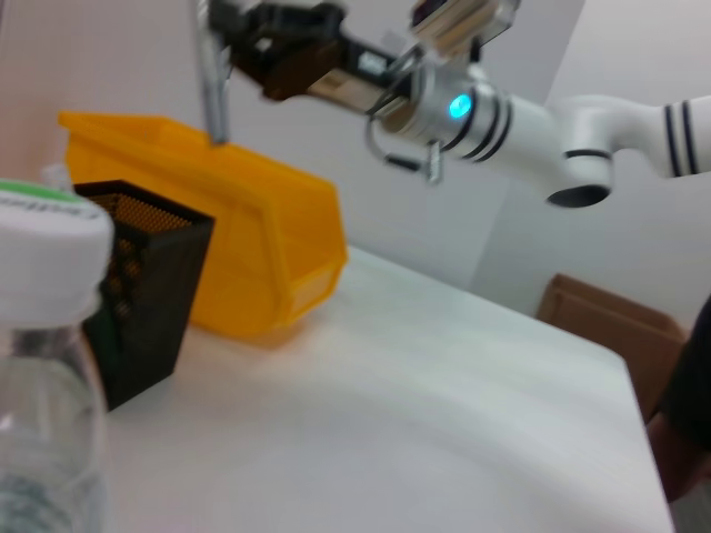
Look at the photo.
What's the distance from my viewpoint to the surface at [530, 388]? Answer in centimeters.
61.3
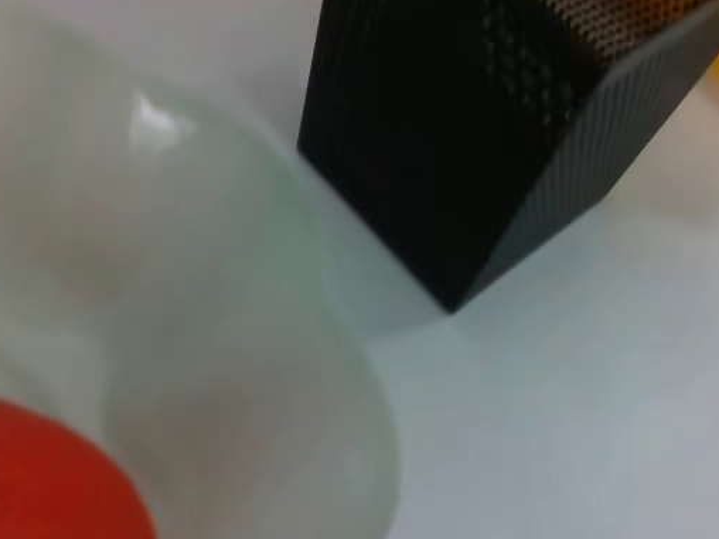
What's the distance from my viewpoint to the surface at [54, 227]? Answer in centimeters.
21.8
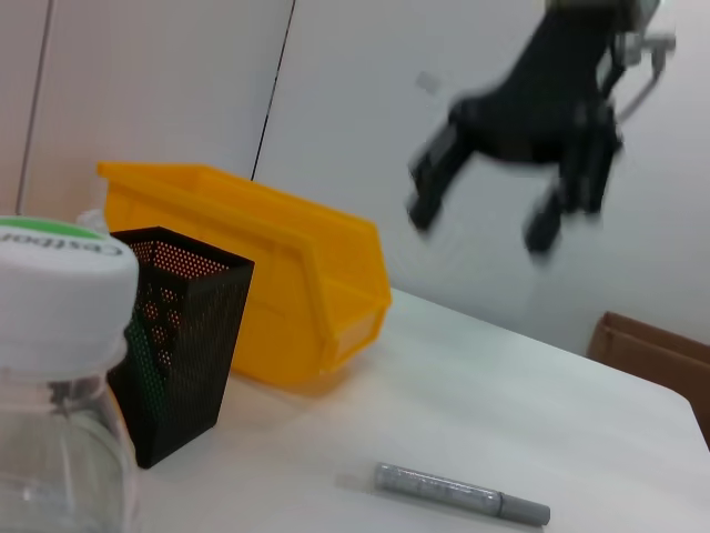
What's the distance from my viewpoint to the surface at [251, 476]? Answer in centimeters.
38.1
